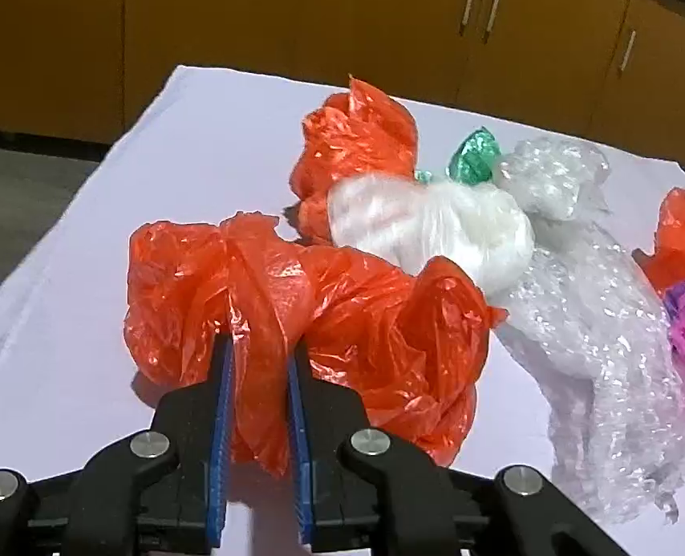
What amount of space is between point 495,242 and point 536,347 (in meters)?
0.074

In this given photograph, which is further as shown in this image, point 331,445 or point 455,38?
point 455,38

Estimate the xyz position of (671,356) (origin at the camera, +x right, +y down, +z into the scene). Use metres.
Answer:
(0.156, 0.040, 0.193)

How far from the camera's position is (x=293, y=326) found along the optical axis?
118 mm

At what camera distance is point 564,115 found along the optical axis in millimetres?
1092

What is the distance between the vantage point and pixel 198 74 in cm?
41.8

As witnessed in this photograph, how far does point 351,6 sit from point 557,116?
1.867 ft

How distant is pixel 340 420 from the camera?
8.9 cm

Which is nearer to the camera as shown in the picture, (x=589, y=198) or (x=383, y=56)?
(x=589, y=198)

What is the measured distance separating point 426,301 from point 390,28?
0.977 metres

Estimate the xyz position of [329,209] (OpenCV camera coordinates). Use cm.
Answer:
(-0.5, -2.9, 21.0)

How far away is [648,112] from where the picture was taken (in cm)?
108.3

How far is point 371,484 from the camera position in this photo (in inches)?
2.95

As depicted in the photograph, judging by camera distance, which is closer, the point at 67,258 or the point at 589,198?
the point at 67,258

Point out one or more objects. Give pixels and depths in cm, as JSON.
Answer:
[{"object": "crumpled orange plastic bag", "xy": [366, 337], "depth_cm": 12.8}]

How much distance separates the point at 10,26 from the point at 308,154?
108.4 centimetres

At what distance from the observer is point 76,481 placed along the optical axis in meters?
0.063

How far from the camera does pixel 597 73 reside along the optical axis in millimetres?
1016
